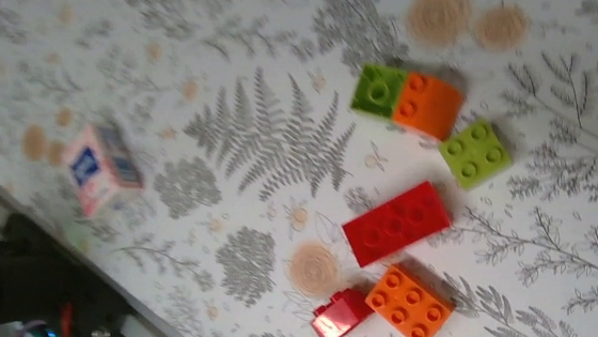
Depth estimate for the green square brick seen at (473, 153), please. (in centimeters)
24.6 cm
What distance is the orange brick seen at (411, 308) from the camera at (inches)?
10.3 in
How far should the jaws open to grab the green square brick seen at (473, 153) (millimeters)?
31 mm
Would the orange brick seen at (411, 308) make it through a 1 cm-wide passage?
no
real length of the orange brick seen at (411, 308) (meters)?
0.046 m
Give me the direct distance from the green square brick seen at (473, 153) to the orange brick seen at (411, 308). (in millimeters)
101 mm
